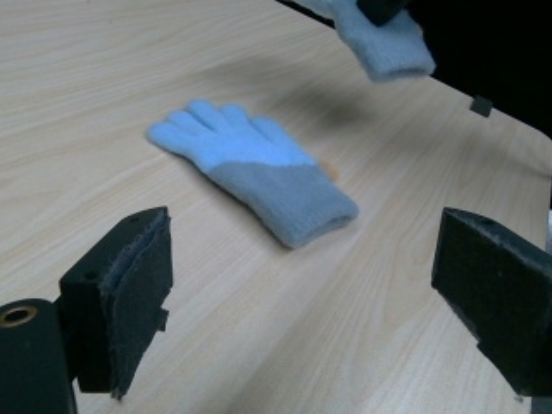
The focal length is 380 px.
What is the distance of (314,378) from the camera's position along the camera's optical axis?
152 millimetres

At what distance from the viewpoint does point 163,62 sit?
0.305m

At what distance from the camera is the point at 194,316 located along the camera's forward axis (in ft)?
0.518

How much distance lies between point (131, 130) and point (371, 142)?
0.587 ft

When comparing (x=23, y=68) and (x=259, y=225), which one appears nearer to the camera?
(x=259, y=225)

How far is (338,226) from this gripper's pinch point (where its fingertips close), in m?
0.106

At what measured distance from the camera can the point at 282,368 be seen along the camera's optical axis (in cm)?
15.2

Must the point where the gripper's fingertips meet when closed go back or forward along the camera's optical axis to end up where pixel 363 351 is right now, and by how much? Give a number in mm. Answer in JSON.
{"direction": "forward", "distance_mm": 53}

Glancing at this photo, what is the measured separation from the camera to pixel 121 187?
0.652 feet

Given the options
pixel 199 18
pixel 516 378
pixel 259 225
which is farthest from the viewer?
pixel 199 18

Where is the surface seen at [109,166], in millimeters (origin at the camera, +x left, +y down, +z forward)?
(93, -23, 207)

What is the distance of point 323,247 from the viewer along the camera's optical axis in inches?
8.06

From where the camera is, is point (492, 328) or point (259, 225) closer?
point (492, 328)

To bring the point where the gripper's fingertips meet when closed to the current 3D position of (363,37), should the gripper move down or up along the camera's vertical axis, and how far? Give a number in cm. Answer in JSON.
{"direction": "up", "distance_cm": 11.6}

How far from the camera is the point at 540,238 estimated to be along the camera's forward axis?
10.33 inches

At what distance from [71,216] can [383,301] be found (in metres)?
0.158

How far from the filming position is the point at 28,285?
0.149m

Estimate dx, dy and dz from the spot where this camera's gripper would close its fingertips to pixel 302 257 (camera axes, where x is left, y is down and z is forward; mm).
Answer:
(-6, 19, 82)

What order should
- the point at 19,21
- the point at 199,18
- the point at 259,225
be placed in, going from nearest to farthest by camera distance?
the point at 259,225
the point at 19,21
the point at 199,18

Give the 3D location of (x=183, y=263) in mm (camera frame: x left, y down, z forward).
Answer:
(43, 26, 175)

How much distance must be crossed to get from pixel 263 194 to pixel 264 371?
8.8 centimetres

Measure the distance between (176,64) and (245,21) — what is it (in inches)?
5.87

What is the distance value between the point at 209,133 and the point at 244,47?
17.2cm

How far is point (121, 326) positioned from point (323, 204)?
0.487ft

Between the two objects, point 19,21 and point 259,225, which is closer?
point 259,225

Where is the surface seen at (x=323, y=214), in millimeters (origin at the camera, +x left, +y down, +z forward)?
(-25, 4, 198)

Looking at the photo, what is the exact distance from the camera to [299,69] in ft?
1.187
